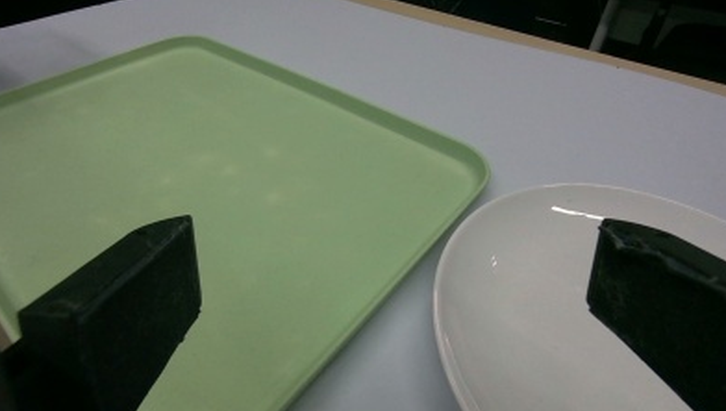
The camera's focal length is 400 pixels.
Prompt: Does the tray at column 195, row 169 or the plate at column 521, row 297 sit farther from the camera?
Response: The tray.

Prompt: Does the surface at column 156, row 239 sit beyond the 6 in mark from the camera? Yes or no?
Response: No.

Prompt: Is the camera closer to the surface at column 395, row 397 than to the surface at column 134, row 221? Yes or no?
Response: Yes.

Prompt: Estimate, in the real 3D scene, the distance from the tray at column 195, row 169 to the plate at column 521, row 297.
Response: Approximately 8.9 in.

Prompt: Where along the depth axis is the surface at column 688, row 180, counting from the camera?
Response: Approximately 11.3 in.

